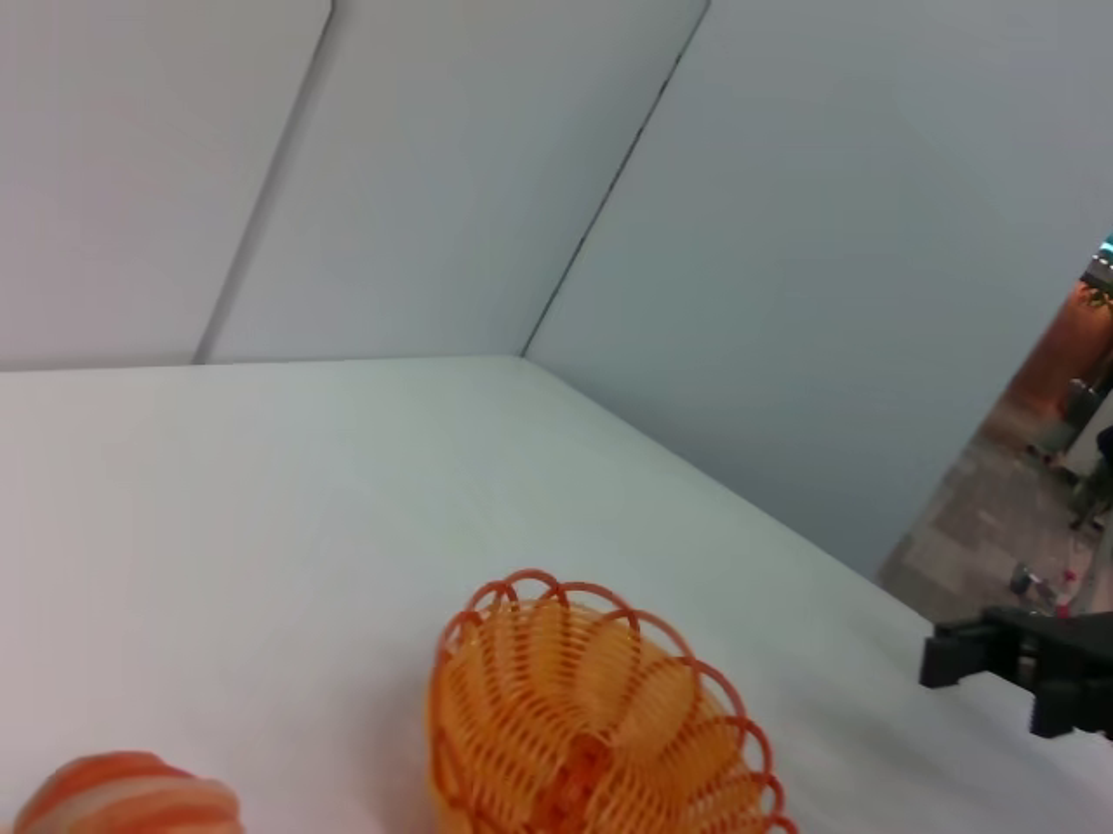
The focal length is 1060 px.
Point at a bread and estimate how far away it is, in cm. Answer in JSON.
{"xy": [122, 798], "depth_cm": 24.5}
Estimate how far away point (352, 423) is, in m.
0.64
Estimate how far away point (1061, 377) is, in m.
5.13
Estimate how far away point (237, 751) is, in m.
0.35
